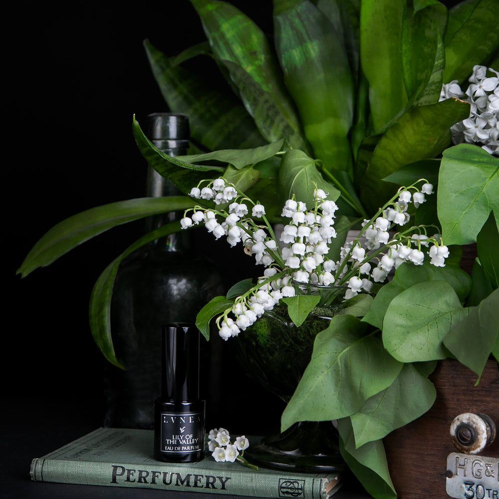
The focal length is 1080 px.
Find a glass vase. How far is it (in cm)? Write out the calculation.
Pixel: (282, 376)
Opposite edges: (297, 471), (300, 285)
Size in pixels = √((300 - 297)² + (471 - 285)²) = 186 px
Real size ≈ 11.1 cm
Distance from the camera = focal length × real size / size in pixels = 1080 × 11.1 / 186 = 64.5 cm
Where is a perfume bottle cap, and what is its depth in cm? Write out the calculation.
Pixel: (180, 362)
Opposite edges: (179, 401), (181, 322)
Size in pixels = √((181 - 179)² + (401 - 322)²) = 79 px
Real size ≈ 4.9 cm
Distance from the camera = focal length × real size / size in pixels = 1080 × 4.9 / 79 = 67.0 cm
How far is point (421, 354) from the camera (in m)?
0.576
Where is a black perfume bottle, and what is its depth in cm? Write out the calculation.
Pixel: (179, 397)
Opposite edges: (178, 462), (180, 322)
Size in pixels = √((180 - 178)² + (462 - 322)²) = 140 px
Real size ≈ 8.6 cm
Distance from the camera = focal length × real size / size in pixels = 1080 × 8.6 / 140 = 66.3 cm
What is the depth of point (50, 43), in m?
0.954
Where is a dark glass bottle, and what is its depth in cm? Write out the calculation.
Pixel: (154, 298)
Opposite edges: (134, 425), (184, 116)
Size in pixels = √((184 - 134)² + (425 - 116)²) = 313 px
Real size ≈ 22.8 cm
Distance from the camera = focal length × real size / size in pixels = 1080 × 22.8 / 313 = 78.7 cm
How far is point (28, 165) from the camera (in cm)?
95.4
